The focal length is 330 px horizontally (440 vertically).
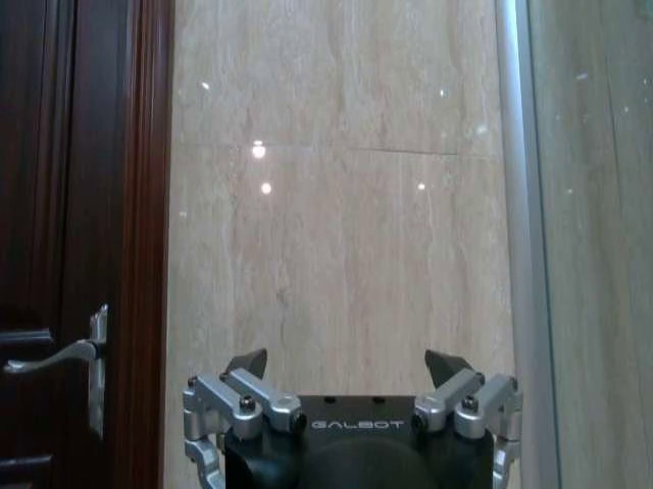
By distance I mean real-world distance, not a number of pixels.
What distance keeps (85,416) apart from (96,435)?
0.03 meters

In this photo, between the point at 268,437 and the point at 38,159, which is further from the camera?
the point at 38,159

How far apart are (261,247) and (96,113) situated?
0.33 meters

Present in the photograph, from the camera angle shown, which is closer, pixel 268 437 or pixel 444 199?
pixel 268 437

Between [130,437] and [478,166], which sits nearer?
[130,437]

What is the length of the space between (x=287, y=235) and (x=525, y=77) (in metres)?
0.40

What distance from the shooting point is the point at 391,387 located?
1.501 ft

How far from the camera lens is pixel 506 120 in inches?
20.31

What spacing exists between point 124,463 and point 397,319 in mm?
366

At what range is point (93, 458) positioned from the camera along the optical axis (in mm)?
483

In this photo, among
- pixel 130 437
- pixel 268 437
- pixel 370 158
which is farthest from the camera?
pixel 370 158

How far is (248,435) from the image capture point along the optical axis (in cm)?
11.9

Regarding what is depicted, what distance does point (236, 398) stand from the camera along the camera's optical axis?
132mm

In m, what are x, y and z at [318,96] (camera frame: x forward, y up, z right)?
(0.485, 0.169, -0.016)

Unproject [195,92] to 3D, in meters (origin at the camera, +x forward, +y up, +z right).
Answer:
(0.461, 0.166, -0.189)

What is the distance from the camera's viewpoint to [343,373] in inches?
17.72

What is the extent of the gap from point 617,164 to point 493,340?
32.6cm

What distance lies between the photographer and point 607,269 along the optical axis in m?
0.55

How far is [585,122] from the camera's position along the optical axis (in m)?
0.54

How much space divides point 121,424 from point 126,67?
13.52 inches

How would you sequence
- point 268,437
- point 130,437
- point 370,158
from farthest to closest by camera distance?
point 370,158 > point 130,437 > point 268,437

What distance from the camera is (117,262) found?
1.402 ft

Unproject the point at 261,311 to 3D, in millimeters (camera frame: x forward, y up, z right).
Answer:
(444, -62, -92)
